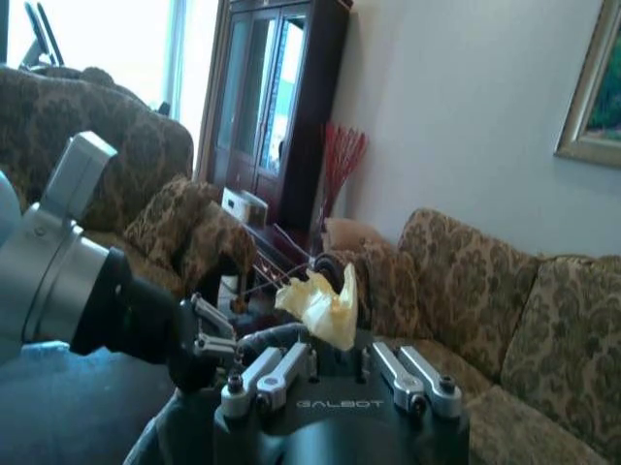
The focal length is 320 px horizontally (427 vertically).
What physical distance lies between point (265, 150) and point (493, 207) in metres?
1.994

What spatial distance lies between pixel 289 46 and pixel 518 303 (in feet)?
7.818

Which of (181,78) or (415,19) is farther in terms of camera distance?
(181,78)

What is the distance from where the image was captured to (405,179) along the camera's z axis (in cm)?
243.9

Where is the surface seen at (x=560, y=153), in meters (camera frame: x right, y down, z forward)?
(1.381, -0.349, 1.741)

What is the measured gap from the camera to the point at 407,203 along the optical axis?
2415 millimetres

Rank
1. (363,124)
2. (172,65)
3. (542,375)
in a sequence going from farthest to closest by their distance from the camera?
(172,65) > (363,124) > (542,375)

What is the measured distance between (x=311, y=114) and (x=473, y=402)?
217.8 cm

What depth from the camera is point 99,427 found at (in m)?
0.664

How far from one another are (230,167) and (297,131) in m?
1.069

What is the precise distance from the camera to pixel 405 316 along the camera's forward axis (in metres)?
1.667

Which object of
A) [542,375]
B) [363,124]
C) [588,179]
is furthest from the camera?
[363,124]

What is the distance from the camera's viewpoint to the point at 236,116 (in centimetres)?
348.6

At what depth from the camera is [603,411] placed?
4.318ft

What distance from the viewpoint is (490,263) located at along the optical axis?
1.704 metres

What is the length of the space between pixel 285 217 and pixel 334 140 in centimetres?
69.0

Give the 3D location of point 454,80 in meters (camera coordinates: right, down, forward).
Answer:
(0.992, -0.818, 2.193)

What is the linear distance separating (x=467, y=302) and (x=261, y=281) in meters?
1.238

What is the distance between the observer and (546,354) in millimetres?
1474

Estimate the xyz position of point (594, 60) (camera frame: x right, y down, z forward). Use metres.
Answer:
(1.483, -0.696, 1.650)

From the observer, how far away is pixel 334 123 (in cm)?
298.4

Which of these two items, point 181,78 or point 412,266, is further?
point 181,78

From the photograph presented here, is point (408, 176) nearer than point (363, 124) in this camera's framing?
Yes
